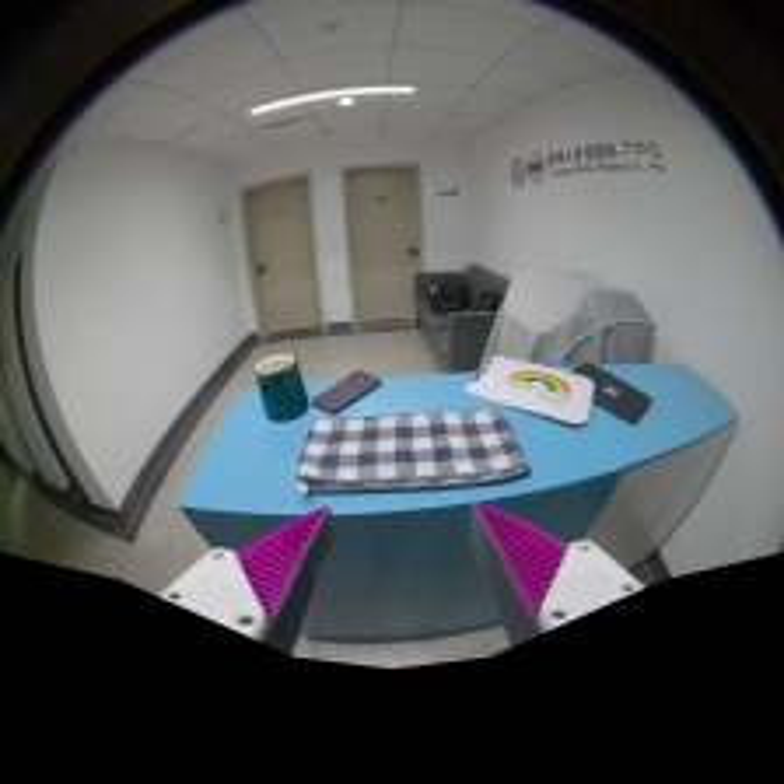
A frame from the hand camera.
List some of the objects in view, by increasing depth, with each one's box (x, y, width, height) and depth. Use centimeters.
checkered cloth: [298, 410, 230, 84], 50.6 cm
teal mug: [256, 354, 52, 66], 59.5 cm
white rainbow notebook: [466, 357, 129, 67], 61.8 cm
black notebook: [574, 364, 77, 60], 62.8 cm
purple smartphone: [312, 371, 70, 42], 71.8 cm
gray fabric cover: [483, 270, 171, 94], 94.0 cm
gray sofa: [413, 266, 95, 105], 200.0 cm
black bag: [472, 290, 32, 22], 238.9 cm
black bag: [427, 280, 42, 35], 285.1 cm
beige door: [245, 178, 77, 154], 325.6 cm
beige door: [346, 168, 74, 154], 328.0 cm

